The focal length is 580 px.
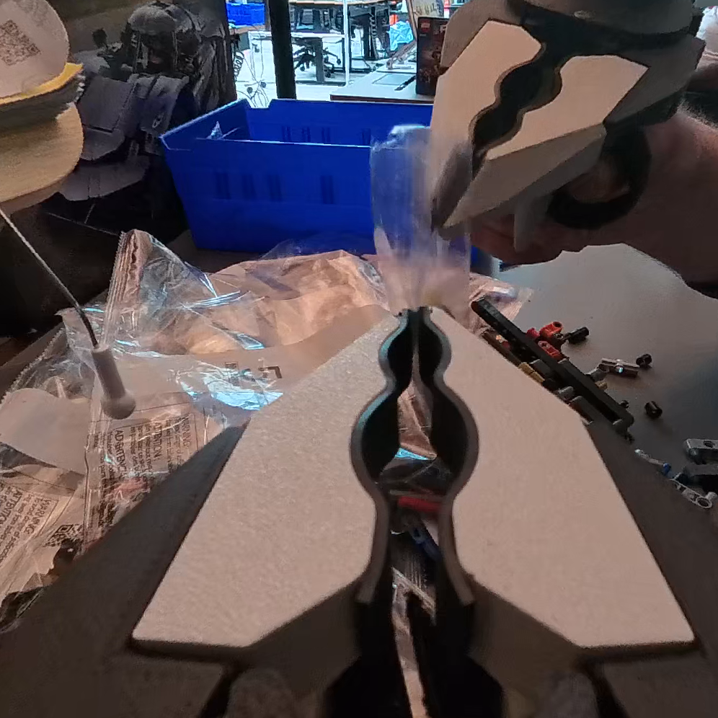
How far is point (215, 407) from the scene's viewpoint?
0.277 m

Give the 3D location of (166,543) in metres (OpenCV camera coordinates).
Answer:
(-0.024, 0.024, 0.077)

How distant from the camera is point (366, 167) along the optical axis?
48.3cm

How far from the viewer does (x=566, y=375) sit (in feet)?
1.068

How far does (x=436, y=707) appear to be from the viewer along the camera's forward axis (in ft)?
0.638

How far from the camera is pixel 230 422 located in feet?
0.878

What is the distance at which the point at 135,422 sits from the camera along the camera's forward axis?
26.5 centimetres

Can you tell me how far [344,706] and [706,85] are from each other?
1969 mm

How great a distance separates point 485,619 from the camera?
0.218 ft

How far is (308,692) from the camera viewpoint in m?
0.071

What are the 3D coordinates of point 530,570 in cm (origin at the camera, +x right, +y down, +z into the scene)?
(2.1, 2.6, 6.9)

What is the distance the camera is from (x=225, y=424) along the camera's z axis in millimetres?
267

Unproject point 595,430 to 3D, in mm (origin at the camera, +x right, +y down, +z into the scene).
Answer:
(38, 12, 90)
